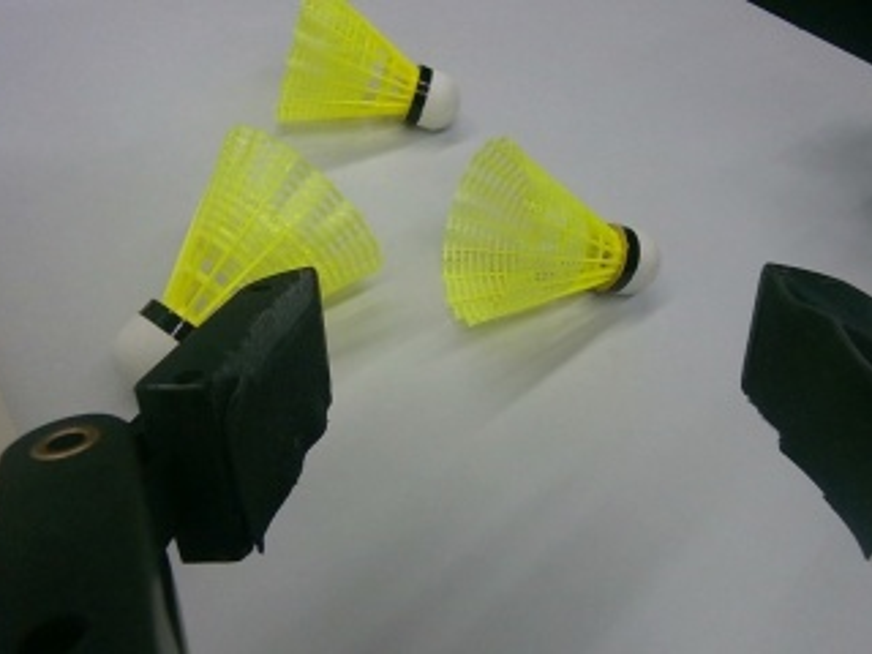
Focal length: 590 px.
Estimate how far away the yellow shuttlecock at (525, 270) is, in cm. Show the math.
Physical size ≈ 5.2 cm
Edges: (492, 318), (577, 198)
Size in the image = √((577 − 492)² + (318 − 198)²) = 147 px
Distance from the camera = focal length × physical size ÷ size in the image = 590 × 5.2 ÷ 147 = 20.9 cm
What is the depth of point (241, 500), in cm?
7.4
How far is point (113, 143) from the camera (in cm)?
25.1
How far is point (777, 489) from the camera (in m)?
0.202
